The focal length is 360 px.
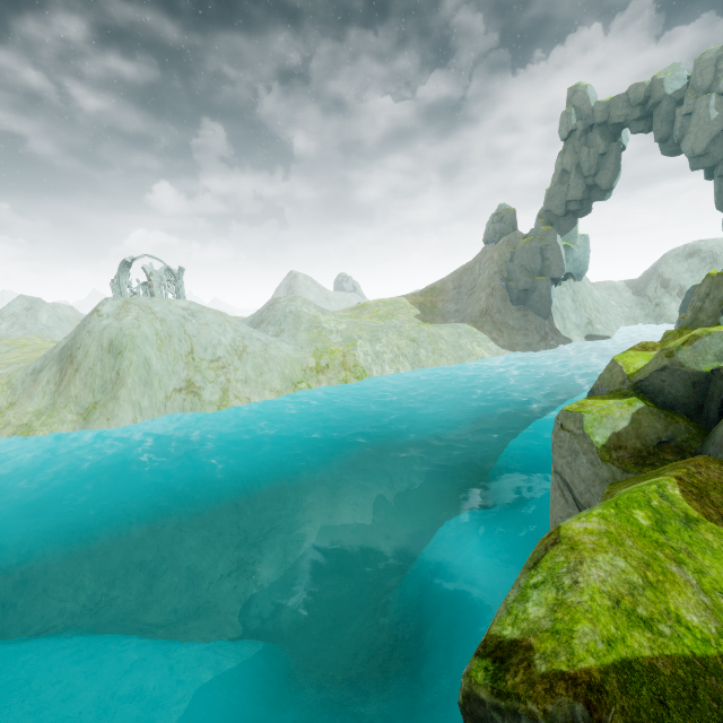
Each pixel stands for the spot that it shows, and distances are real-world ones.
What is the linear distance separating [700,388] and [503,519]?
27.0 feet

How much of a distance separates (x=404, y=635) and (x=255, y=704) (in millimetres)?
5293

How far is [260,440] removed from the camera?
26000 millimetres

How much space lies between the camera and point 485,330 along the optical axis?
44031 millimetres

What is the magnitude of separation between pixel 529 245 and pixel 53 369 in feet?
162

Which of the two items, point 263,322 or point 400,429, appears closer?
point 400,429

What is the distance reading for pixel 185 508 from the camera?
21.4 m

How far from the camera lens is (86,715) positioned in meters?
9.14

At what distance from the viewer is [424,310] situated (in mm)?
51312

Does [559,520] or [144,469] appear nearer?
[559,520]

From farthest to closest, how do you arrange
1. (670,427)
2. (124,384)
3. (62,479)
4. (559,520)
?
(124,384) → (62,479) → (559,520) → (670,427)

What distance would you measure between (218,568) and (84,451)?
12.3 metres

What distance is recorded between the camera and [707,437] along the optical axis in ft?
27.5

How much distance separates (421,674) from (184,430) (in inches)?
874

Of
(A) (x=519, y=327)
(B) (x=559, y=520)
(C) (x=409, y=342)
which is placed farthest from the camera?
(A) (x=519, y=327)

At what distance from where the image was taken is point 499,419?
34.3m

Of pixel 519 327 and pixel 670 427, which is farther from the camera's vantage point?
pixel 519 327

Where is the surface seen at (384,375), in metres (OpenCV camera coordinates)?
(2.23, 1.36, 34.84)

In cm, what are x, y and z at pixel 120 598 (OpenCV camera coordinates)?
(-1196, 1173, 1792)

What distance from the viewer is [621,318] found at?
5897 cm

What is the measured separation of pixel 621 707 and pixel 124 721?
11664 mm

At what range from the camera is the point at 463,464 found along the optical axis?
29.2 m

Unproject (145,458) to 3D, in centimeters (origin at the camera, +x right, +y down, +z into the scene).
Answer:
(-1466, 655, 2450)
